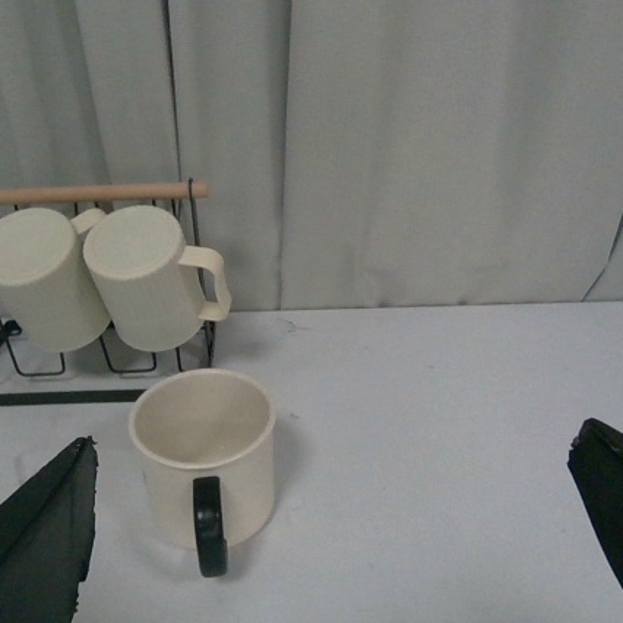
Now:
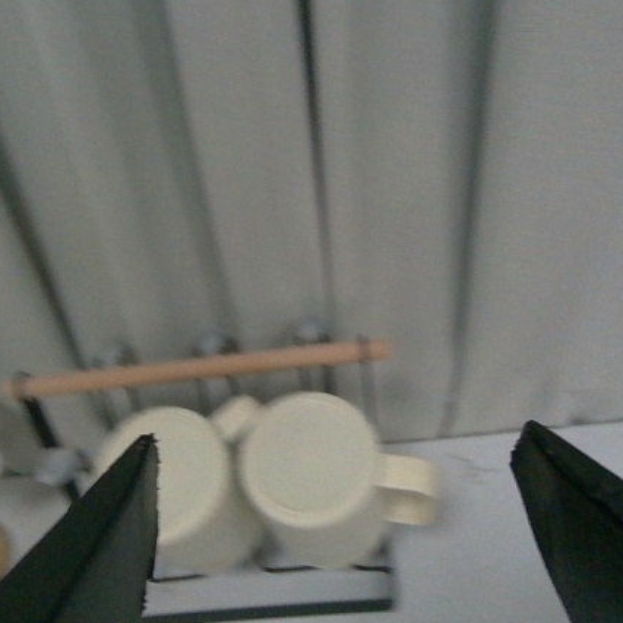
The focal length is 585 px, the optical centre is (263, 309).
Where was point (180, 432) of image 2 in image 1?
[43, 221]
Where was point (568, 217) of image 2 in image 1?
[351, 114]
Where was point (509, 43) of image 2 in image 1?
out of view
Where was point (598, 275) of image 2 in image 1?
[379, 167]
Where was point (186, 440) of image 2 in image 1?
[47, 226]
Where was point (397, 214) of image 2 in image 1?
[228, 98]
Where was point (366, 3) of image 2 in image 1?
out of view
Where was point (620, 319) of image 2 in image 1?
[400, 208]
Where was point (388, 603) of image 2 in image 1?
hidden
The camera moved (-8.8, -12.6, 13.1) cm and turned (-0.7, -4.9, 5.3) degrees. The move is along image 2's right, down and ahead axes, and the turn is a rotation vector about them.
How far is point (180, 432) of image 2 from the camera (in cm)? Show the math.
In image 1: (43, 221)
Lens distortion: small
Without the rotation = (43, 221) rotated by (0.7, 4.9, -5.3) degrees = (91, 234)
Parallax in y = 234 - 432 = -198 px
Pixels from centre = 234 - 309 = -75 px
Depth = (focal length * move down - pixels from centre * move ahead) / parallax = (585 * (-12.6) - (-75) * 13.1) / (-198) = (-7371 - (-982.5)) / (-198) = -6388.5 / (-198) = 32.3 cm
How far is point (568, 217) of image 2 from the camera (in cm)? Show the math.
In image 1: (351, 114)
Lens distortion: small
Without the rotation = (351, 114) rotated by (0.7, 4.9, -5.3) degrees = (384, 93)
Parallax in x = 384 - 568 = -184 px
Pixels from centre = 384 - 263 = 121 px
Depth = (focal length * move right - pixels from centre * move ahead) / parallax = (585 * (-8.8) - 121 * 13.1) / (-184) = (-5148 - 1585.1) / (-184) = -6733.1 / (-184) = 36.6 cm
